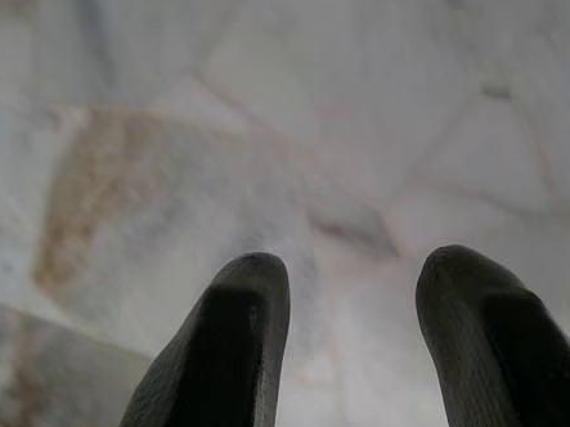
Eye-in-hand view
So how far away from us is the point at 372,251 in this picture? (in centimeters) I'd estimate 65.8 centimeters.
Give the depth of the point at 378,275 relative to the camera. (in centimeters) 65.6 centimeters or so.
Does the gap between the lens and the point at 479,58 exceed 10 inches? yes
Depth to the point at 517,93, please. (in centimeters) 61.7 centimeters, roughly.
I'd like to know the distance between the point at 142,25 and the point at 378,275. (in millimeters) About 513 millimeters apart.
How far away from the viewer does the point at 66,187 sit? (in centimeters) Approximately 80.6 centimeters.
